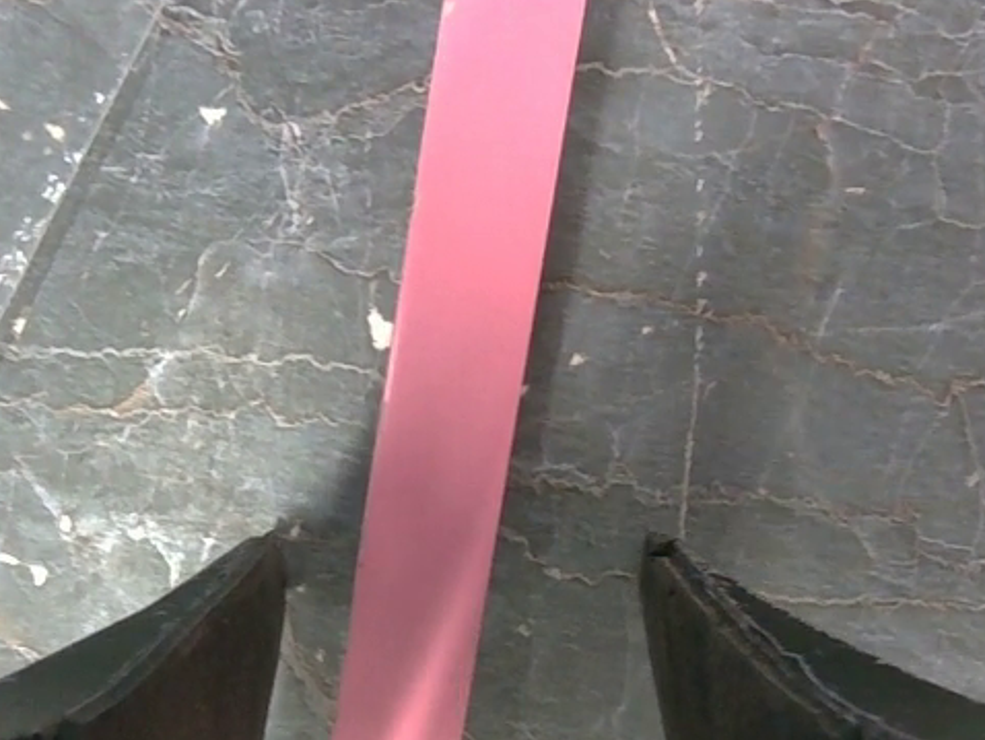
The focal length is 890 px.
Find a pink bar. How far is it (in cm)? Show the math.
Location: (419, 673)
Edge pixels: (377, 440), (508, 461)
Apparent size = √((508 − 377)² + (461 − 440)²) = 133 px
True size ≈ 2.2 cm
Distance = focal length × true size / apparent size = 890 × 2.2 / 133 = 14.7 cm
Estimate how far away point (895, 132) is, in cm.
14.6
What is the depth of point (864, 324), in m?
0.15
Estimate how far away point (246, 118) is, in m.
0.15
